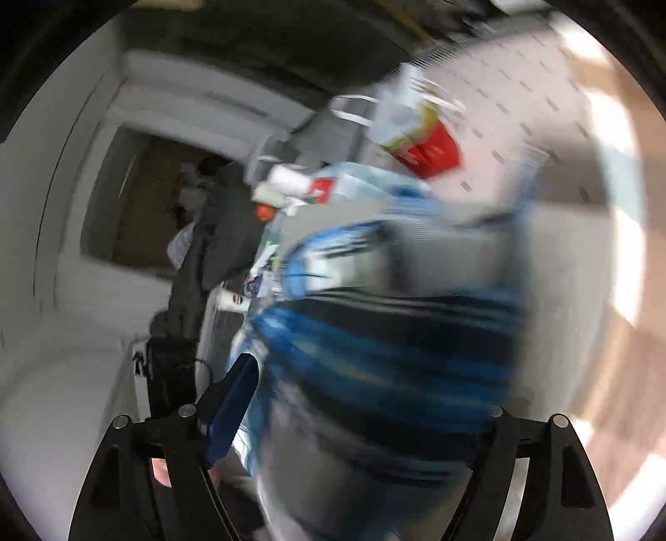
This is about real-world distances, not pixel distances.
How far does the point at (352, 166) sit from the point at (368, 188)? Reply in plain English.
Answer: The 3D distance between the point at (368, 188) and the point at (352, 166) comes to 72 mm.
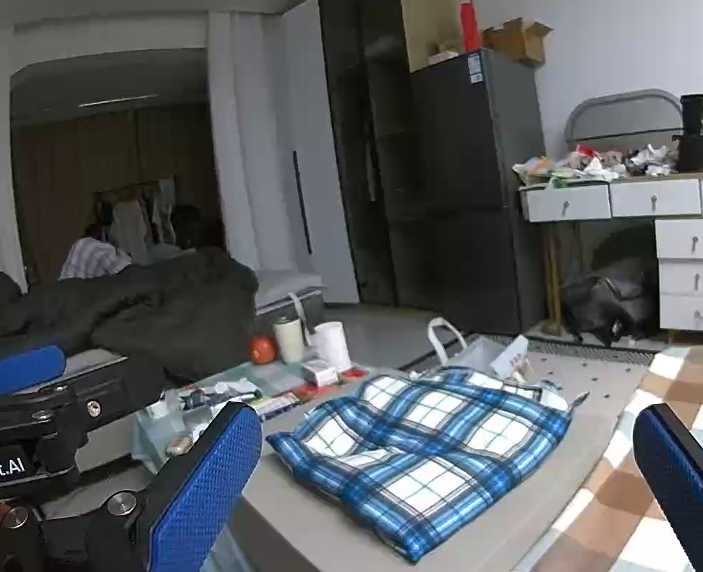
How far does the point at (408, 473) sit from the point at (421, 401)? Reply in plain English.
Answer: The 3D distance between the point at (421, 401) and the point at (408, 473) comes to 104 mm.
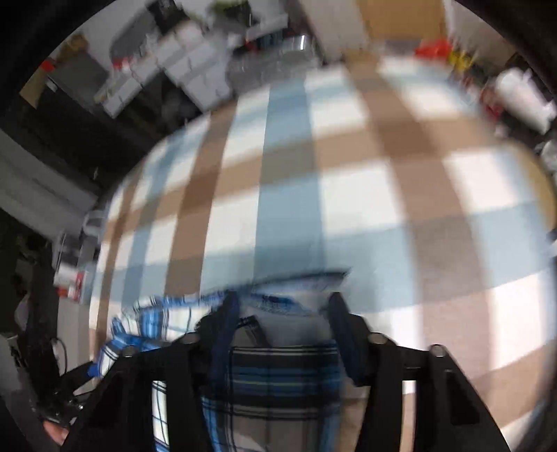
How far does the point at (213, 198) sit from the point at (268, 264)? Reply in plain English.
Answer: The 3D distance between the point at (268, 264) and the point at (213, 198) comes to 116 mm.
